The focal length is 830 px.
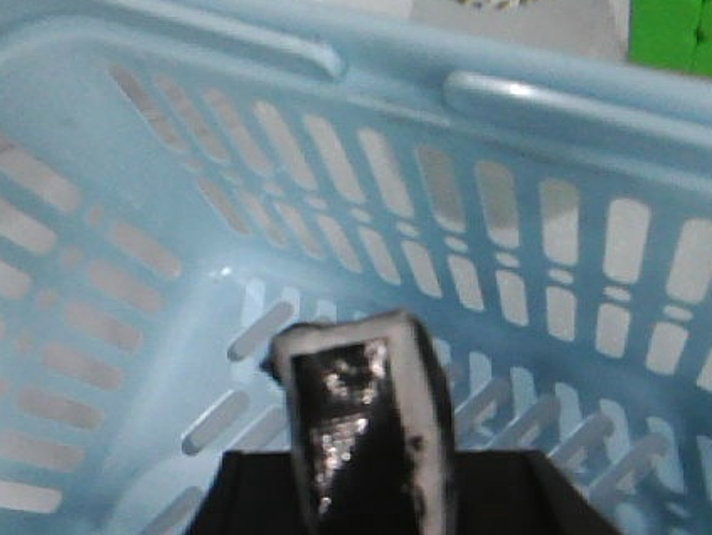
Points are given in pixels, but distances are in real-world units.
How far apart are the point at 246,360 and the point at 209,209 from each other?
0.073 m

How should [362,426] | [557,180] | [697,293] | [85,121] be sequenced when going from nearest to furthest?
1. [362,426]
2. [557,180]
3. [697,293]
4. [85,121]

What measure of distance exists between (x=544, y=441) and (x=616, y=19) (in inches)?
8.33

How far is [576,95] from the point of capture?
19.8cm

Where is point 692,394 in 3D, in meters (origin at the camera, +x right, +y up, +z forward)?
(0.131, -0.049, 0.321)

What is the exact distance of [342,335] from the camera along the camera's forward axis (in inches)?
3.94

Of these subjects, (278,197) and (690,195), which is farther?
(278,197)

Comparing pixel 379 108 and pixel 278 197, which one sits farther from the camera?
pixel 278 197

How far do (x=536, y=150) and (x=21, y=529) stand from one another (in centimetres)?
26.1

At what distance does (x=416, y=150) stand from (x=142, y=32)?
9.2 centimetres

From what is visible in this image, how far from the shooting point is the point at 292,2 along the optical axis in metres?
0.228

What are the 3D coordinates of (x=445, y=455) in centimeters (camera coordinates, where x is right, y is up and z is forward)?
(1.1, -2.2, 9.8)

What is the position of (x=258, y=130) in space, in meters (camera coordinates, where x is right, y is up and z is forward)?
(-0.032, 0.045, 0.275)

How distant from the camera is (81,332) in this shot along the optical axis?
13.59 inches

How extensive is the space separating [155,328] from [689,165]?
261 mm

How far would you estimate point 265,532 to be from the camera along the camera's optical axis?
9.8 cm

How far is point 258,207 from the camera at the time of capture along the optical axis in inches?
13.56

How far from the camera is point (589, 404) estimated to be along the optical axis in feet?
1.128

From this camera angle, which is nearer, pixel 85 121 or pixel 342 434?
pixel 342 434

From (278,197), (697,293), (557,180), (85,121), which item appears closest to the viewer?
(557,180)

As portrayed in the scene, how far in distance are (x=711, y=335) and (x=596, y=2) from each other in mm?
216

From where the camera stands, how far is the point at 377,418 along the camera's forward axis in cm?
9.7

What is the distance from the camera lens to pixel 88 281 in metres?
0.340
